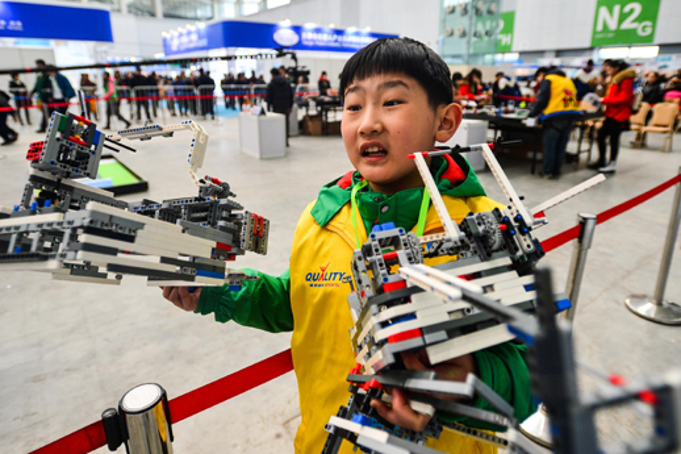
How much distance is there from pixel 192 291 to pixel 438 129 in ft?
2.61

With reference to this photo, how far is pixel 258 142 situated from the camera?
26.2 ft

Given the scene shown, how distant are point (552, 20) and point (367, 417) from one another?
66.3 ft

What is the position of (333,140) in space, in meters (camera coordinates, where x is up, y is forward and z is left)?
(2.33, 10.80, 0.19)

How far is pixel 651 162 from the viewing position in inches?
304

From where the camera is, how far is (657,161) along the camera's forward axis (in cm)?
784

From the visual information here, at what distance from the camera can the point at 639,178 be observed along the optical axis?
655 centimetres

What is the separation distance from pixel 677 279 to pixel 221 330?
3.80m

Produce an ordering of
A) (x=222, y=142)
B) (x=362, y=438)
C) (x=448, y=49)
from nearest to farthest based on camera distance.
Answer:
(x=362, y=438), (x=222, y=142), (x=448, y=49)

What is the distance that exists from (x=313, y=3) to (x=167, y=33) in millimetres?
9810

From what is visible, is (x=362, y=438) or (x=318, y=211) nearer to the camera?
(x=362, y=438)

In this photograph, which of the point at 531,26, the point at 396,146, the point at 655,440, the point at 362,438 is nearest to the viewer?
the point at 655,440

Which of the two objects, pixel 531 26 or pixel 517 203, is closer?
pixel 517 203

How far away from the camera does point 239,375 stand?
1210mm

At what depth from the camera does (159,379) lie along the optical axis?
2422mm

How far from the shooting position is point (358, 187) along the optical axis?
1.14 meters

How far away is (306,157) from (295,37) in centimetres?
1114

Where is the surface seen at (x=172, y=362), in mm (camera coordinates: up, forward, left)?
(-850, 2567, 1054)

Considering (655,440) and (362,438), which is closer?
(655,440)

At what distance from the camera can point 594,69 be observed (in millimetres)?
16080

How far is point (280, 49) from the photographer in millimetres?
2929

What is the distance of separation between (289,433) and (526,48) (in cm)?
1997

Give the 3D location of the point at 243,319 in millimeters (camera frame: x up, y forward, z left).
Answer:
(-268, 1191, 283)
